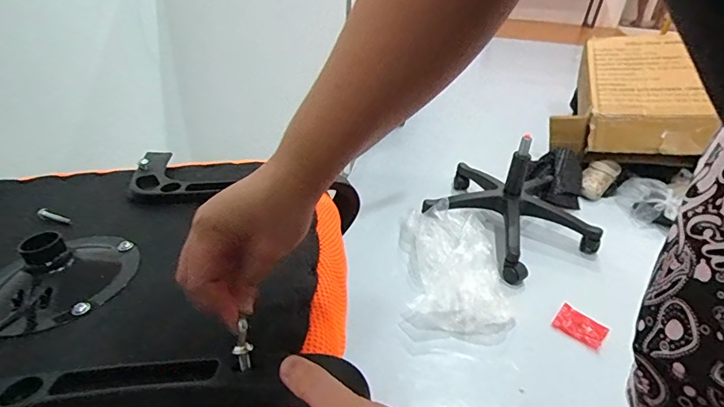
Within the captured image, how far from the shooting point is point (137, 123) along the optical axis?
1242 millimetres

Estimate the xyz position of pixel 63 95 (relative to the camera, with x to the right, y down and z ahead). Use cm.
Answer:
(-63.6, -23.1, 94.5)

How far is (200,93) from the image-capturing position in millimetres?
1326

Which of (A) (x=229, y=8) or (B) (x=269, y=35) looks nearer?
(A) (x=229, y=8)

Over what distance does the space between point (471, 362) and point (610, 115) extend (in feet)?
3.405

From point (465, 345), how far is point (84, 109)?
102.2 cm

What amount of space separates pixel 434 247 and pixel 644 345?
747 mm

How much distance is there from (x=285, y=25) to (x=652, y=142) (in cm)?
128.1

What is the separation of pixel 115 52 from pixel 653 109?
160.0 centimetres

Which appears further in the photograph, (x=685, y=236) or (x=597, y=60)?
(x=597, y=60)

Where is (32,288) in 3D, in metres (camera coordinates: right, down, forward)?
(-0.260, 0.067, 0.350)

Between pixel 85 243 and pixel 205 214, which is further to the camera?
pixel 85 243

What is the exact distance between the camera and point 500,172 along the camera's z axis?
1.993m

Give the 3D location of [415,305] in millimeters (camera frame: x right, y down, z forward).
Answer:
(121, 230, 1003)

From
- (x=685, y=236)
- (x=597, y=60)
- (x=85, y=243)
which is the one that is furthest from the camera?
(x=597, y=60)

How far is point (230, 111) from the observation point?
4.770ft

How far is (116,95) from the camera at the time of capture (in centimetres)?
111.5

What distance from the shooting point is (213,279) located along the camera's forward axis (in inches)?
10.67

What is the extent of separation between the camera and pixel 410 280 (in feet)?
3.762

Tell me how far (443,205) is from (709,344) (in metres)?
0.958

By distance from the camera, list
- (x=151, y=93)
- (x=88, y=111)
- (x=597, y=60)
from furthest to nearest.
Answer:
1. (x=597, y=60)
2. (x=151, y=93)
3. (x=88, y=111)

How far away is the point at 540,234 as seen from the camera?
132.4 centimetres

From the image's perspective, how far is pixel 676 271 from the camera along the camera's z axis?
1.147 ft
